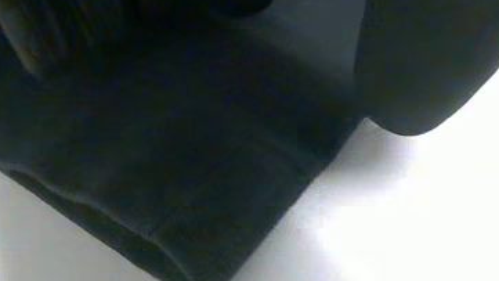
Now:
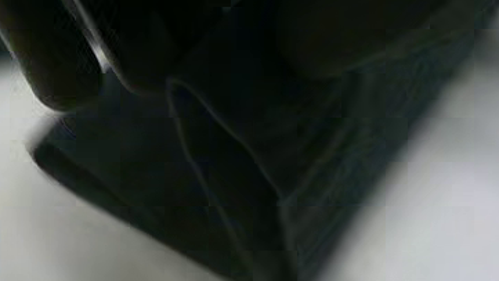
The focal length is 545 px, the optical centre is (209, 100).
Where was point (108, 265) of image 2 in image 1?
out of view
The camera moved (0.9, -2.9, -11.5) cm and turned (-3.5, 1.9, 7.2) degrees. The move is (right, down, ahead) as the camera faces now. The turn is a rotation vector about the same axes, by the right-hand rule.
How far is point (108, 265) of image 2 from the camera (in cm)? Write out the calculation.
In image 1: out of view, so can't triangulate
Depth: about 37.1 cm
